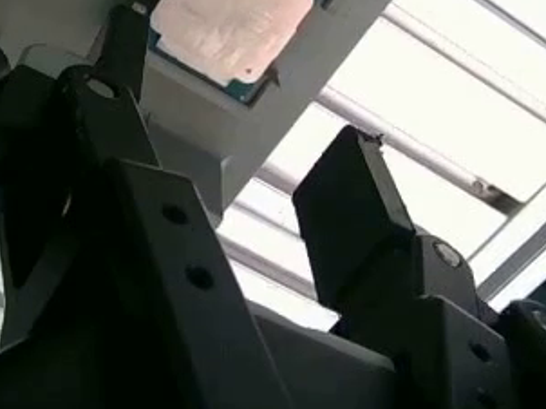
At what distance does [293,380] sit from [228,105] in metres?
0.175

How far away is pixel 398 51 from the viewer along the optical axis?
0.262m

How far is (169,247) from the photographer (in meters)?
0.079

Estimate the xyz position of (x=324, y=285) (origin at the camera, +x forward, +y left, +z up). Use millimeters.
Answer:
(138, -9, -15)

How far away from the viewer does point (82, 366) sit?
0.072m

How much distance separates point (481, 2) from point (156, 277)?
8.45 inches

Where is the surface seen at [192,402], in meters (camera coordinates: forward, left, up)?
(0.064, 0.007, -0.017)

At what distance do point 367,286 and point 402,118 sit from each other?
0.161m

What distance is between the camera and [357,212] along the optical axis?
0.453 ft

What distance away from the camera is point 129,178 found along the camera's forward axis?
87 millimetres

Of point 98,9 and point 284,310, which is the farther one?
point 284,310

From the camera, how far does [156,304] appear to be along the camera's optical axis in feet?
0.238

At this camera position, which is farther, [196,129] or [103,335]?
[196,129]

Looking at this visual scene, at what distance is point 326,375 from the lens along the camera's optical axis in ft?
0.283

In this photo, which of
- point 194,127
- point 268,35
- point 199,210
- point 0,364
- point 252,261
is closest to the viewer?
point 0,364

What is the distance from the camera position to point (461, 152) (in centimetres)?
29.0

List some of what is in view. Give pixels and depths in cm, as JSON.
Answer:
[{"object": "cpu", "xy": [228, 11], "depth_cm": 22.6}]
